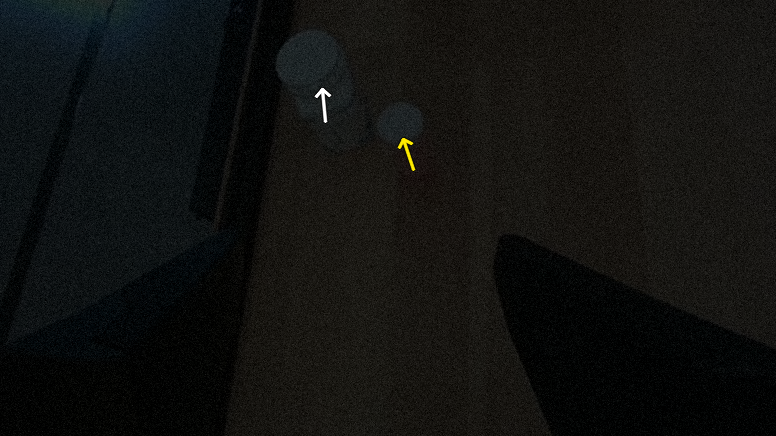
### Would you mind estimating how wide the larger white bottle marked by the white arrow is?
0.039 m.

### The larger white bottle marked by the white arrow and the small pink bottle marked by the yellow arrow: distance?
0.056 m.

